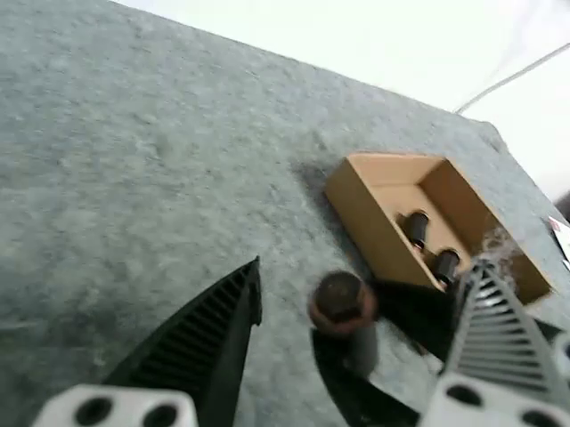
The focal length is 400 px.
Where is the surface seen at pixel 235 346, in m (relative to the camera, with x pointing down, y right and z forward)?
(0.034, -0.013, 0.103)

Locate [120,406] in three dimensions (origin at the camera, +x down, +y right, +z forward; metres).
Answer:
(0.033, -0.029, 0.070)

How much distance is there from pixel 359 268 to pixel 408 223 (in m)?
0.08

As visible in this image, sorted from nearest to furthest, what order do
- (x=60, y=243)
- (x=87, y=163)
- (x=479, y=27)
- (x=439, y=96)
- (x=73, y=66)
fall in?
1. (x=60, y=243)
2. (x=87, y=163)
3. (x=73, y=66)
4. (x=479, y=27)
5. (x=439, y=96)

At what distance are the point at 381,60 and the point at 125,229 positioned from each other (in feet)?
1.39

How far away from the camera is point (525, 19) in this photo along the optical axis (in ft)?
1.79

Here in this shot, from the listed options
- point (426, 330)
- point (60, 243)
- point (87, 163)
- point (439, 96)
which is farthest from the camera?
point (439, 96)

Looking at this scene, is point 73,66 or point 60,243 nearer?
point 60,243

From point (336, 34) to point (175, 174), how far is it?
0.30m

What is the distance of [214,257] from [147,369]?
0.512 ft

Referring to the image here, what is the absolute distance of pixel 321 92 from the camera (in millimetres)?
457

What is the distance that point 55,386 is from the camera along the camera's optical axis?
0.16m

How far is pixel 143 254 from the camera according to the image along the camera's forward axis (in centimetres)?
21.8

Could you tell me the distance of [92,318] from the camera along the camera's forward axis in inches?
7.27

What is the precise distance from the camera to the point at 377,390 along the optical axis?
0.382 feet

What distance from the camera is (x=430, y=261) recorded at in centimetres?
34.3

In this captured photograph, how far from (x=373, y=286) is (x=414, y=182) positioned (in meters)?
0.30

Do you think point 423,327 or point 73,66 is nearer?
point 423,327

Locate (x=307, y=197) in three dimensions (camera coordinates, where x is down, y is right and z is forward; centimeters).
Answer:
(-1.2, 1.8, 32.0)

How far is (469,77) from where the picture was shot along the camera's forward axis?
23.62 inches

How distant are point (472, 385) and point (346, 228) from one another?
0.25m

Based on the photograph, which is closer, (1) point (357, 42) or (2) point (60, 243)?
(2) point (60, 243)

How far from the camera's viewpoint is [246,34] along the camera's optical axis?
43.5 cm
